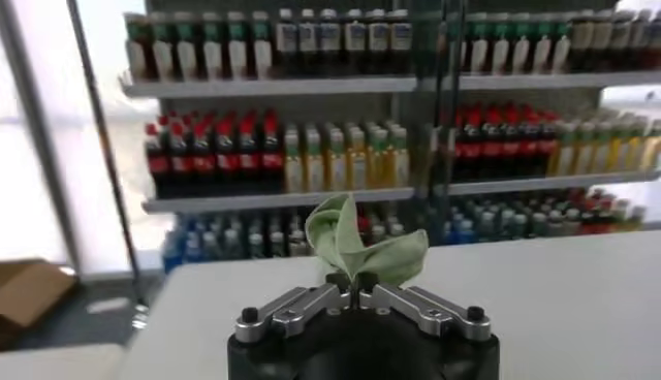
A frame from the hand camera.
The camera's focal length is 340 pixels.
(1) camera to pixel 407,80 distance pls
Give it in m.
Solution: I'd estimate 1.053 metres.
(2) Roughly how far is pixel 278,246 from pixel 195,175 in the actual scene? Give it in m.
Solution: That's roughly 0.360 metres.
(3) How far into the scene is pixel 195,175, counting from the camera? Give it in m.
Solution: About 1.076 metres from the camera.
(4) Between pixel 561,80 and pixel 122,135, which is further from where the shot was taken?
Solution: Pixel 122,135 is farther.
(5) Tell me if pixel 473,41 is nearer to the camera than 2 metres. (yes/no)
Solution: Yes.
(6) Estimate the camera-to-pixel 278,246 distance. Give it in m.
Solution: It's roughly 1.179 metres from the lens.
